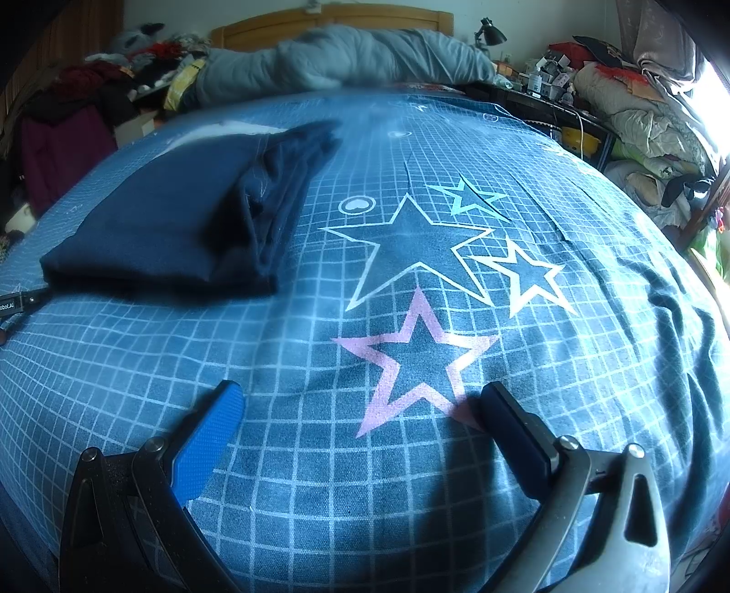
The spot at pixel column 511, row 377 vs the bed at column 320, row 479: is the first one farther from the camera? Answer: yes
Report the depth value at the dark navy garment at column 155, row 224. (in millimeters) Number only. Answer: 158
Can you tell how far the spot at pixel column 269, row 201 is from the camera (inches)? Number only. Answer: 6.7
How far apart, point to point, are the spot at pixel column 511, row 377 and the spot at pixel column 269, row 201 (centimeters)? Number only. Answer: 17.5
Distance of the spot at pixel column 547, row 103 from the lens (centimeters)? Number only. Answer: 80.1
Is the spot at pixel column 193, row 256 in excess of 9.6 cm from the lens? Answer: yes
